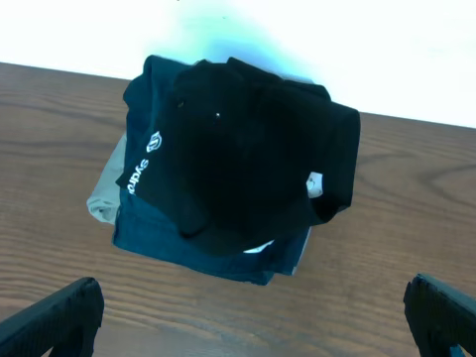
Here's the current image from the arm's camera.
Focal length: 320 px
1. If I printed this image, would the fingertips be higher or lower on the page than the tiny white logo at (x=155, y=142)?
Lower
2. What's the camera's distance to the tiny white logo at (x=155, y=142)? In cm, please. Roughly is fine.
Approx. 33 cm
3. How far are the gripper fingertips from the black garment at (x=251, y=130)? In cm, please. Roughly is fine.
Approx. 27 cm
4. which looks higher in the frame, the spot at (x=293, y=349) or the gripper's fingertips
The gripper's fingertips
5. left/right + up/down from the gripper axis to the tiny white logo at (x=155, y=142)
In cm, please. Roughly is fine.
Left: 10 cm; down: 4 cm
